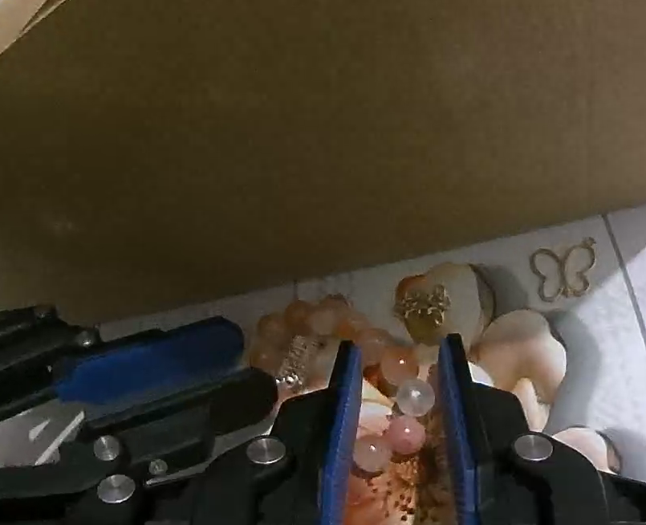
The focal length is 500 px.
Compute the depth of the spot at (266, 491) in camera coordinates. Roughly 0.079 m
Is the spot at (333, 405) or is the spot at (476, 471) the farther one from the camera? The spot at (333, 405)
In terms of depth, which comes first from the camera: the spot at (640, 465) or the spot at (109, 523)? The spot at (109, 523)
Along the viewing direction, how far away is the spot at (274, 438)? Roughly 0.089 m
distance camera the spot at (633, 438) Roughly 0.098 m
